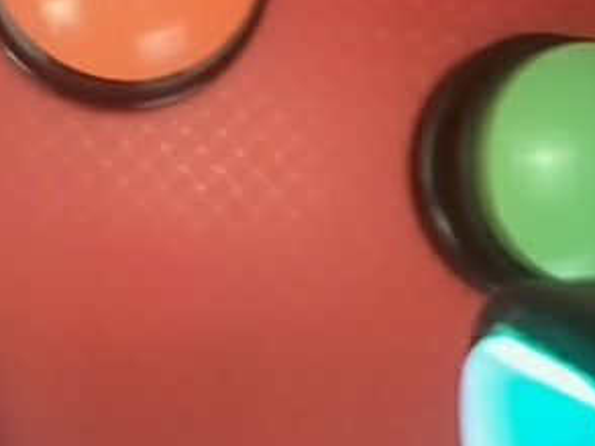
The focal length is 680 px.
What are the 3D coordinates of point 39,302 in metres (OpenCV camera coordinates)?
(-0.077, 0.025, 0.199)

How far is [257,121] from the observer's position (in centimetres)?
21.1

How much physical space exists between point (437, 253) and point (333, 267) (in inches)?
1.38

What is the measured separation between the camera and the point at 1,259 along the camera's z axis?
0.196 metres

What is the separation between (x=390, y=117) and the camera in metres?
0.220

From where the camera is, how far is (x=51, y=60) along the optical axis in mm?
164

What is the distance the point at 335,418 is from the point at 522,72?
120 mm

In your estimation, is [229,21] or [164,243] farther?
[164,243]

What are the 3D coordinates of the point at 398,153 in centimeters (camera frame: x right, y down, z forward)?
(3.3, -2.2, 22.1)

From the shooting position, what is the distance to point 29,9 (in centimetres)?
15.7

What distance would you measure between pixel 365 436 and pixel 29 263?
11.9cm

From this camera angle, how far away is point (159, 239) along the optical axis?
0.676 ft

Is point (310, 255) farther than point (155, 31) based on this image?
Yes

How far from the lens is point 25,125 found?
19.6 centimetres

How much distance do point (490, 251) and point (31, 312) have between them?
5.44 inches

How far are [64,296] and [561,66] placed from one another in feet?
0.528

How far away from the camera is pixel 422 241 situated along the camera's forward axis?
224 mm

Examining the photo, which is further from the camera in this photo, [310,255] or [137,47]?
[310,255]

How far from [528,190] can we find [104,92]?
12.0cm

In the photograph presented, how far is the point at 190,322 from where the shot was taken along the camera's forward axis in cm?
20.9

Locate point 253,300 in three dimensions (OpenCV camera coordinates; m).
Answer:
(-0.013, 0.024, 0.213)
